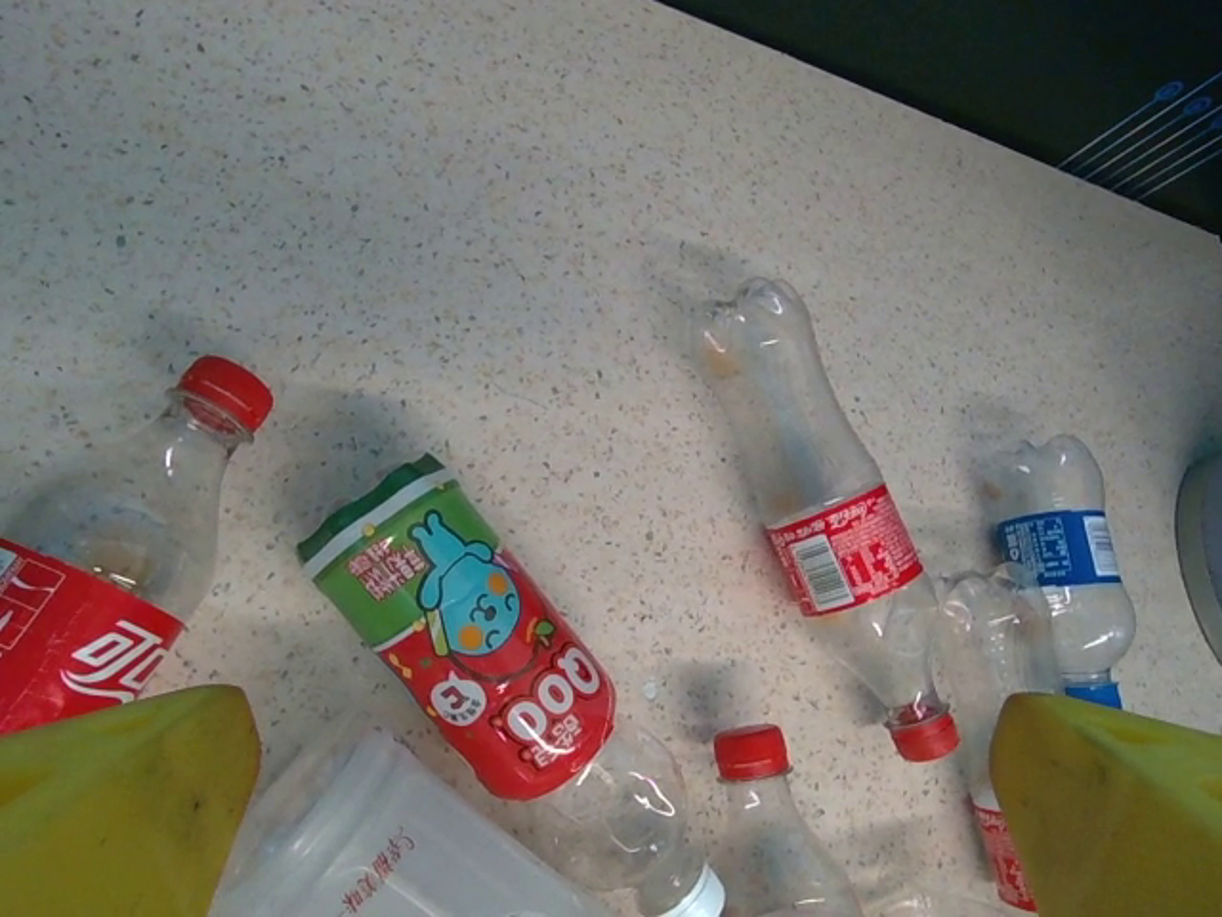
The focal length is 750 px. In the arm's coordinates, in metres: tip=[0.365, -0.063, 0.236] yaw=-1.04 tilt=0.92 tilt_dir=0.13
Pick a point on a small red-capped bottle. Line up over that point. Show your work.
Small red-capped bottle: at (107, 554)
Going straight down, the gripper lands at: (385, 727)
Gap right in the picture ~ -0.085 m
Gap up in the picture ~ 0.047 m
Picture right, in the arm's axes = (cos(yaw), sin(yaw)) = (cos(-1.04), sin(-1.04)) = (0.506, -0.862)
Picture up, in the arm's axes = (-sin(yaw), cos(yaw)) = (0.862, 0.506)
Move = gap right * picture right + gap up * picture up = -0.085 * (0.506, -0.862) + 0.047 * (0.862, 0.506) = (-0.002, 0.097) m
New position = tip + move = (0.365, -0.063) + (-0.002, 0.097) = (0.363, 0.034) m
Distance to move = sqrt((-0.002)**2 + 0.097**2) = 0.097 m
Lined up to begin with (within 0.02 m)? 0.097 >= 0.02, so no
